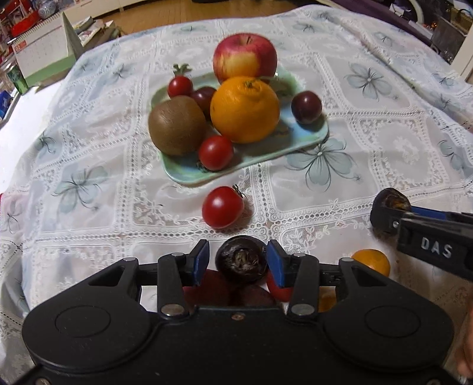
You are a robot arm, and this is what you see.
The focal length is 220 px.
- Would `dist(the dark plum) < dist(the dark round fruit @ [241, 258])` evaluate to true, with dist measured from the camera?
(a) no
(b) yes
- a
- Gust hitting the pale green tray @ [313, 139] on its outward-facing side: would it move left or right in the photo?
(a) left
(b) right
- a
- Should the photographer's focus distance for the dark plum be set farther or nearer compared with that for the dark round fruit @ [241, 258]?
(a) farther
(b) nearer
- a
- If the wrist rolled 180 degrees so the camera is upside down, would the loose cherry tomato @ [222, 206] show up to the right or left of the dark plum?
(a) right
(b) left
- a
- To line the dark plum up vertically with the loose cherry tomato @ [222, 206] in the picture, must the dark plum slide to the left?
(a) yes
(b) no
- a
